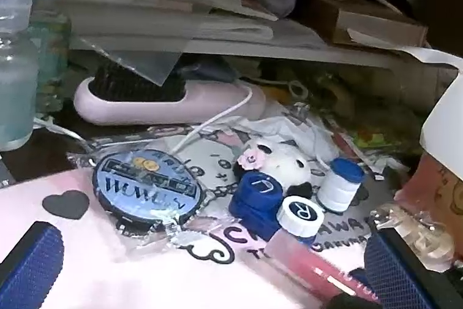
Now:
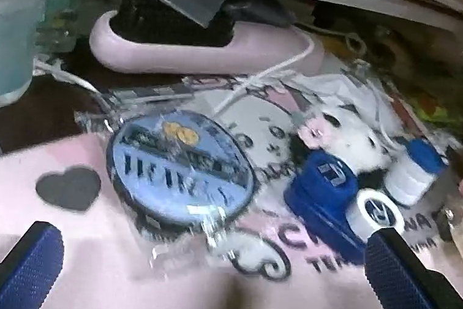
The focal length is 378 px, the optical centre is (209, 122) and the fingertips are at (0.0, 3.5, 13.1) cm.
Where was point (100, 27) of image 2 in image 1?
[81, 90]
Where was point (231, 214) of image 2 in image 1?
[183, 214]
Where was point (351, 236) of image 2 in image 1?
[283, 232]
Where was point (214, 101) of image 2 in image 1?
[173, 143]
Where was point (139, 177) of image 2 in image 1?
[116, 192]
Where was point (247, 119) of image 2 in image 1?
[200, 156]
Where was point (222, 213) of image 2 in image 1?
[176, 214]
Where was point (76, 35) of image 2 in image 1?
[62, 98]
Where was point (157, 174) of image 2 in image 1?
[129, 189]
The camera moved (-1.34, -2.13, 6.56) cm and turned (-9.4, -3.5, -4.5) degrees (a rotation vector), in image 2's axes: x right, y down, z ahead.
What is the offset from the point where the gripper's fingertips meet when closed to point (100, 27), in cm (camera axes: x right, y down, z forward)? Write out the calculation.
Match in image 1: (81, 90)
Lens distortion: small
With the camera's turn undone = (81, 90) rotated by (9.4, 3.5, 4.5) degrees = (108, 18)
Disparity in y = 18 - 27 = -9 px, too small to triangulate
Depth ≈ 21.6 cm
Right of the camera ≈ -6.5 cm
Down from the camera ≈ -5.7 cm
Offset = (right, down, depth) - fingertips = (-6.5, -5.7, 21.6) - (0.0, 3.5, 13.1) = (-6.5, -9.2, 8.5) cm
Between the fingers? no
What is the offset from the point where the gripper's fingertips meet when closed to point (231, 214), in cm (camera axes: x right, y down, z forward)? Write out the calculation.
Match in image 1: (183, 214)
Lens distortion: small
With the camera's turn undone = (183, 214) rotated by (9.4, 3.5, 4.5) degrees = (202, 149)
Disparity in y = 149 - 214 = -65 px
Pixels from centre = 149 - 122 = 27 px
Depth = (focal length × move down - pixels from centre × move ahead) / disparity = (378 × (-2.13) - 27 × 6.56) / (-65) = (-805.14 - 177.12) / (-65) = -982.26 / (-65) = 15.1 cm
Right of the camera = (x - centre x) × depth / focal length = (231 - 209) × 15.1 / 378 = 0.9 cm
Down from the camera = (y - centre y) × depth / focal length = (214 - 122) × 15.1 / 378 = 3.7 cm
Offset = (right, down, depth) - fingertips = (0.9, 3.7, 15.1) - (0.0, 3.5, 13.1) = (0.9, 0.2, 2.0) cm
Between the fingers? no
